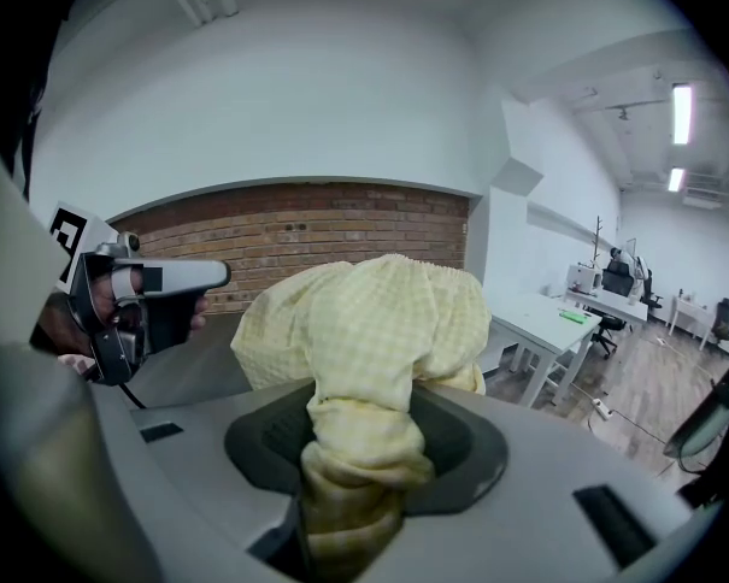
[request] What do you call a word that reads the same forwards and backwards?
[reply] A palindrome
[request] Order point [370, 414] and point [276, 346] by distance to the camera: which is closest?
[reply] point [370, 414]
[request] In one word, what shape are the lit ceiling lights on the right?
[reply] Rectangular
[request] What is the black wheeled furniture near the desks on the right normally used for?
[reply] It is used for sitting on while working at a desk.
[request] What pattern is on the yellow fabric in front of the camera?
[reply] A checked pattern
